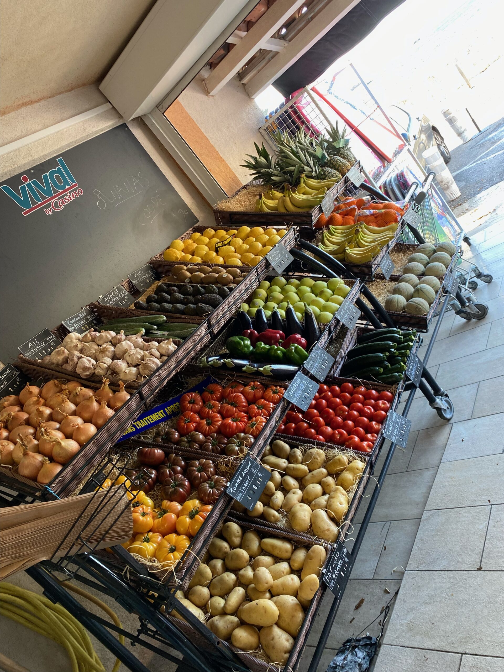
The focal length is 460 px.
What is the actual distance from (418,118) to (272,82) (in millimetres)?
4283

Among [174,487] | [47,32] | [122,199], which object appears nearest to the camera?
[174,487]

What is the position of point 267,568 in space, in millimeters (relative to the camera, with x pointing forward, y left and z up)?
(2322, -80, -1173)

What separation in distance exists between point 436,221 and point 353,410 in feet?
11.5

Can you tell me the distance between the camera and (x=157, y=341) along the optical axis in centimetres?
279

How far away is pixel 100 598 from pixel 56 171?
310cm

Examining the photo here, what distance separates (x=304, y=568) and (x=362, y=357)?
152 cm

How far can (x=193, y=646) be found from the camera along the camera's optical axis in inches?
77.4

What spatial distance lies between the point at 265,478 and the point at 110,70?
3.67 m

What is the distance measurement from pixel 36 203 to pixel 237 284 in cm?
158

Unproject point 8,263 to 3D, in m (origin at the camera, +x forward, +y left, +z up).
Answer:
(3.12, 1.66, 0.49)

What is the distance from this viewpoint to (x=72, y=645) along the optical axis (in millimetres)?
2523

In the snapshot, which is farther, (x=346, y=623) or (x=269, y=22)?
(x=269, y=22)

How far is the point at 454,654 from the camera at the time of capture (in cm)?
224

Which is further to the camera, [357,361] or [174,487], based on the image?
[357,361]

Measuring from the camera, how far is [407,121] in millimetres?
9672

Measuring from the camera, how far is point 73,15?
118 inches

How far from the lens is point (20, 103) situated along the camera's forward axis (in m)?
3.33

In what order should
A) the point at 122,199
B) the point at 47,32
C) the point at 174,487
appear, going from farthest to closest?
the point at 122,199 → the point at 47,32 → the point at 174,487

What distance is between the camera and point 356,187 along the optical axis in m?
5.72

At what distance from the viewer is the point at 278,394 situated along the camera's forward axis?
9.14ft

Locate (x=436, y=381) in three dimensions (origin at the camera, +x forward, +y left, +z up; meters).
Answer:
(4.25, -1.71, -0.42)
